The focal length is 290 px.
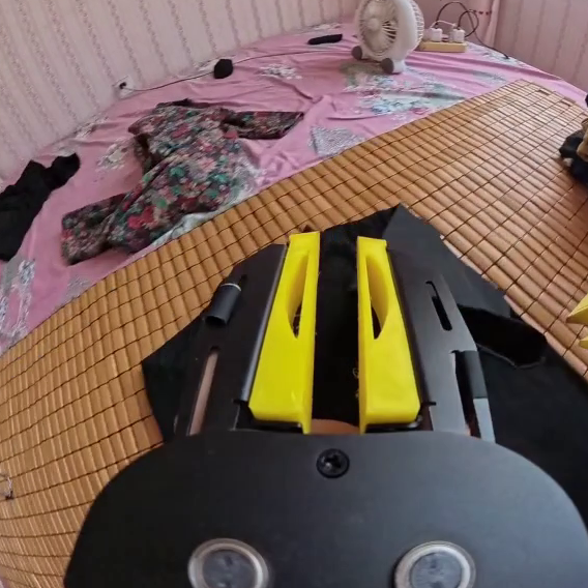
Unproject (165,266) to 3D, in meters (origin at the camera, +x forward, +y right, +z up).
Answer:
(0.461, -0.212, 0.038)

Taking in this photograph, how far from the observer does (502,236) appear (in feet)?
1.130

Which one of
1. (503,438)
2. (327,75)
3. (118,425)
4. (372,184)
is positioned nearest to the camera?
(503,438)

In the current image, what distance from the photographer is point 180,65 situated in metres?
1.023

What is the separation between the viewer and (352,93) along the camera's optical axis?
608 mm

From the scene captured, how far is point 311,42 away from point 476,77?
0.674 meters

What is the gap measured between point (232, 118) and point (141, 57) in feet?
2.776

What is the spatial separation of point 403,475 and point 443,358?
0.035m

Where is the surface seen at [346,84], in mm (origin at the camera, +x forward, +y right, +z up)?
(641, 125, 560)

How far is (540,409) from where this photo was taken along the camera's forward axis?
23.7cm

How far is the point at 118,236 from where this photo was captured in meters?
0.453

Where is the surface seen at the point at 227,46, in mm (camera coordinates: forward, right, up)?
(1030, -371, 1117)

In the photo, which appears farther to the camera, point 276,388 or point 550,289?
point 550,289

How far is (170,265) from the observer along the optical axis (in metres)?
0.459

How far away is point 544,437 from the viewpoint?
0.222m

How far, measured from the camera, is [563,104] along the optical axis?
44.4cm

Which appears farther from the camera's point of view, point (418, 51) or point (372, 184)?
point (418, 51)

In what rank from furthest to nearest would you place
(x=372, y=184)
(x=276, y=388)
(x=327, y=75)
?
1. (x=327, y=75)
2. (x=372, y=184)
3. (x=276, y=388)

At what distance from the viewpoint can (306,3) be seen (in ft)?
3.146

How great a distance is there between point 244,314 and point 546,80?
1108 millimetres

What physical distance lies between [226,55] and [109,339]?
49.70 inches

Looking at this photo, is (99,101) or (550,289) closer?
(550,289)

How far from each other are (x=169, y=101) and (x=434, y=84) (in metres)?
0.864
